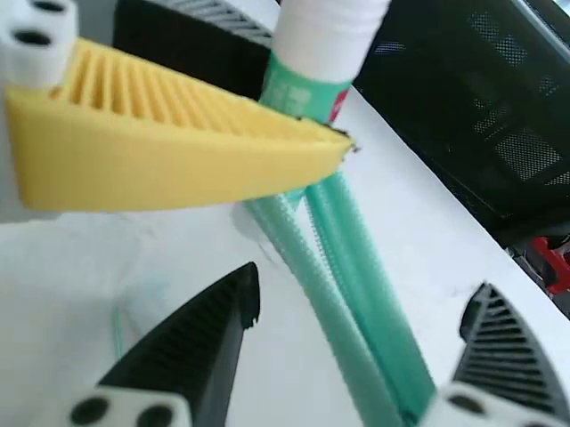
- For this image, determine the depth of the spot at <431, 213>.
(1) 45.6 cm (2) 94.5 cm (3) 22.0 cm (4) 10.6 cm
- 1
- What's the straight distance from the spot at <457, 87> over to the spot at <466, 263>?
(1) 54.5 cm (2) 102.9 cm (3) 28.9 cm
- 3
- Of the two, the spot at <312, 334> and the spot at <466, 263>, which is closest to the camera?
(1) the spot at <312, 334> (2) the spot at <466, 263>
- 1
- Tell me which of the spot at <523, 168> and the spot at <65, 228> is more distant from the lens.
(1) the spot at <65, 228> (2) the spot at <523, 168>
- 2
- From where this photo was taken, how far away is the spot at <457, 87>?
(1) 21.2 cm (2) 99.3 cm (3) 35.5 cm (4) 59.4 cm
- 4
- What's the straight distance from the spot at <431, 213> over to the spot at <312, 334>?
(1) 72.8 cm (2) 133.0 cm (3) 39.8 cm (4) 21.8 cm
- 4
- What is the Euclidean distance between the spot at <65, 228> and the spot at <147, 307>?
(1) 7.8 cm (2) 17.4 cm (3) 11.7 cm
- 1
